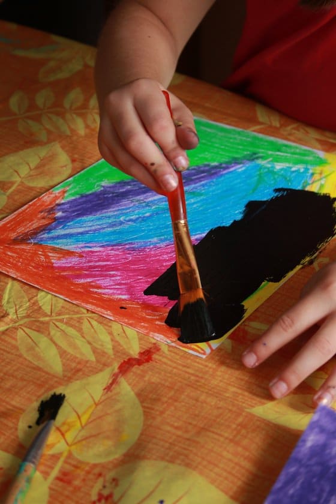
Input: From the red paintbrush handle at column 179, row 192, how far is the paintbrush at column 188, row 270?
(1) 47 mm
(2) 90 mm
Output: (1) 47 mm
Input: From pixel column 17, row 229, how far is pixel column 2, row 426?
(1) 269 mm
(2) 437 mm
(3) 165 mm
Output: (3) 165 mm
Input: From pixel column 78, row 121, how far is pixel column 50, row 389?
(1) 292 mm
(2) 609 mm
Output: (1) 292 mm
